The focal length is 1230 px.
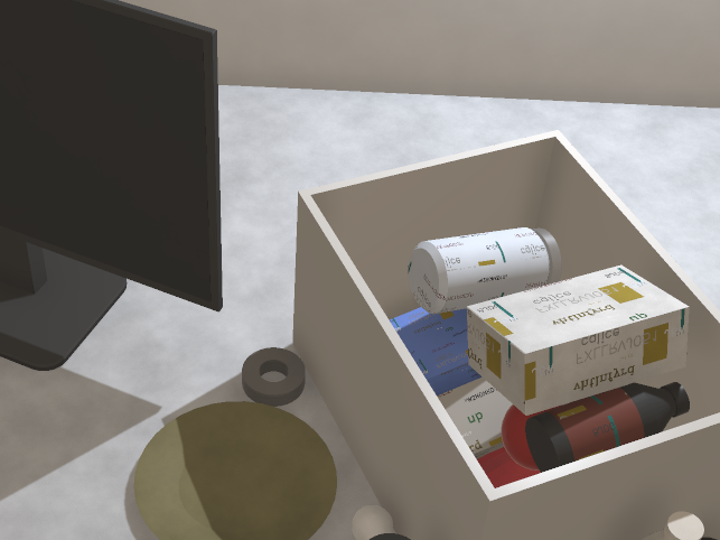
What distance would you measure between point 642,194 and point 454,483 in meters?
0.70

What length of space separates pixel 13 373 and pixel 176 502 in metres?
0.25

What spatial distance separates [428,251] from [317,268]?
12.3 cm

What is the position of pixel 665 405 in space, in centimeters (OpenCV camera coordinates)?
(27.3, 12.0, 110.1)

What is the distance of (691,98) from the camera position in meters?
1.74

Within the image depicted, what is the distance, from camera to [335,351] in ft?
4.05

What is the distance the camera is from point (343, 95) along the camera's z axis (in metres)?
1.72

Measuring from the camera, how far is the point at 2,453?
48.68 inches

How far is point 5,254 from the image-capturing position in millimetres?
1363

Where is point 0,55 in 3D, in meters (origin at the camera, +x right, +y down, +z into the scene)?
(-0.336, -0.200, 1.150)

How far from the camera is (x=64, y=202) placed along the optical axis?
1.25m

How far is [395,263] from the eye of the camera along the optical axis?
134.1 centimetres

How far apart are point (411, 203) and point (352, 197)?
7.5 cm

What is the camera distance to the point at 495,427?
3.909 ft

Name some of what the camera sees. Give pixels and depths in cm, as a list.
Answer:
- monitor (50, 154): 120.9 cm
- box (577, 338): 106.1 cm
